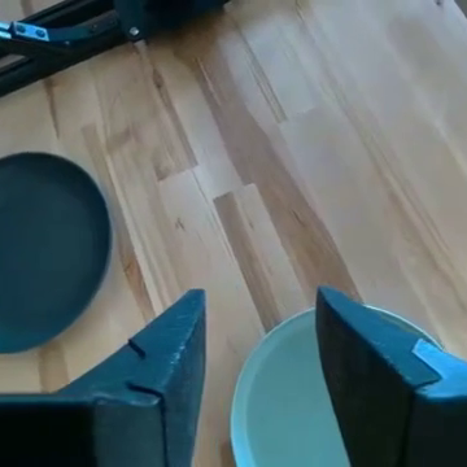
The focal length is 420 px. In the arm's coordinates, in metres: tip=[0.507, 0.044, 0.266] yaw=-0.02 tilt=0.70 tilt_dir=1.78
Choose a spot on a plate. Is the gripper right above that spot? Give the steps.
Plate: pixel (311, 388)
Going straight down, the gripper lands at: (295, 354)
Gap right in the image ≈ 0.012 m
Gap up in the image ≈ -0.028 m
Image right, in the arm's axes = (cos(yaw), sin(yaw)) = (cos(-0.02), sin(-0.02)) = (1.000, -0.020)
Image up, in the arm's axes = (-sin(yaw), cos(yaw)) = (0.020, 1.000)
Move = gap right × image right + gap up × image up = 0.012 × (1.000, -0.020) + (-0.028) × (0.020, 1.000) = (0.011, -0.028) m
New position = tip + move = (0.507, 0.044) + (0.011, -0.028) = (0.518, 0.016) m
Distance to move = √(0.011² + (-0.028)²) = 0.030 m
Lined up (within 0.02 m)? 0.030 ≥ 0.02, so no
